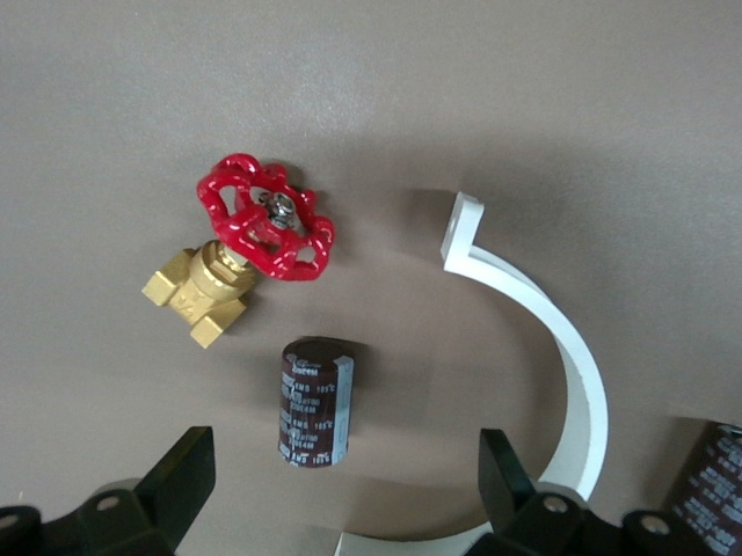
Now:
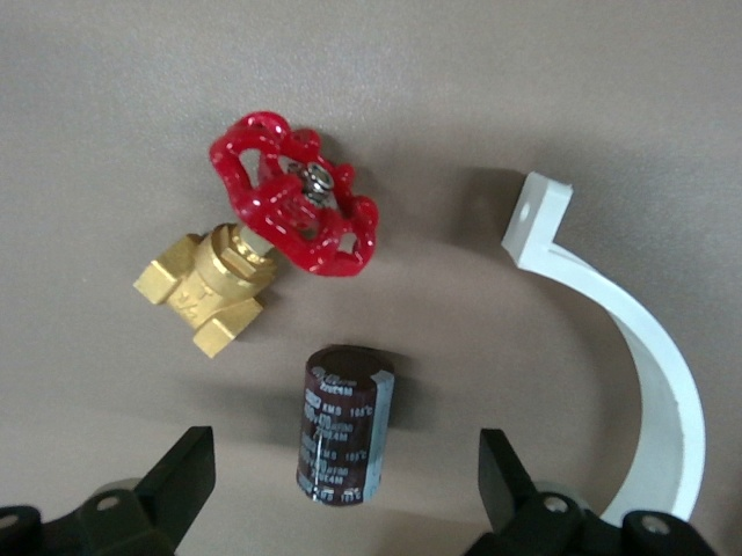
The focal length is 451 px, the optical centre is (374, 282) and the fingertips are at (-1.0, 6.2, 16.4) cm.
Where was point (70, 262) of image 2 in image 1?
[89, 273]
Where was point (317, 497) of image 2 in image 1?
[293, 460]
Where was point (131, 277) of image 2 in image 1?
[140, 284]
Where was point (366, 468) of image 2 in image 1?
[333, 436]
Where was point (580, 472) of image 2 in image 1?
[518, 440]
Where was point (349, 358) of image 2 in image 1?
[317, 347]
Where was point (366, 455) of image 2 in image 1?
[332, 425]
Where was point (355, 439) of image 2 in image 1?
[322, 411]
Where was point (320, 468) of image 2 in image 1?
[295, 436]
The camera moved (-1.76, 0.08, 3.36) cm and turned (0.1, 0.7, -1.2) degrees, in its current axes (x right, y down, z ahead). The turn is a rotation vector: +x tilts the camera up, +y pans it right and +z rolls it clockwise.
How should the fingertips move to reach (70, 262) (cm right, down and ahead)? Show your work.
Match in image 1: (89, 273)
Lens distortion: small, but the point shifts too little to triangulate reliably
Estimated depth ≈ 15.9 cm
Right of the camera ≈ -10.9 cm
Down from the camera ≈ -0.7 cm
Offset = (right, down, depth) − fingertips = (-10.9, -0.7, 15.9) − (-1.0, 6.2, 16.4) = (-9.9, -6.9, -0.5) cm
Between the fingers? no
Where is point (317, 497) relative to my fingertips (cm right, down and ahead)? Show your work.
Match in image 1: (293, 460)
Lens distortion: small
With the camera's turn undone = (293, 460) rotated by (-0.1, -0.7, 1.2) degrees = (284, 460)
Parallax in y = 460 − 497 = -37 px
Pixels from centre = 460 − 282 = 178 px
Depth = (focal length × move down − pixels from centre × move ahead) ÷ parallax = (451 × 0.08 − 178 × 3.36) ÷ (-37) = (36.08 − 598.08) ÷ (-37) = -562 ÷ (-37) = 15.2 cm
Right of the camera = (x − centre x) × depth ÷ focal length = (317 − 374) × 15.2 ÷ 451 = -1.9 cm
Down from the camera = (y − centre y) × depth ÷ focal length = (497 − 282) × 15.2 ÷ 451 = 7.2 cm
Offset = (right, down, depth) − fingertips = (-1.9, 7.2, 15.2) − (-1.0, 6.2, 16.4) = (-0.9, 1.0, -1.2) cm
Between the fingers? yes
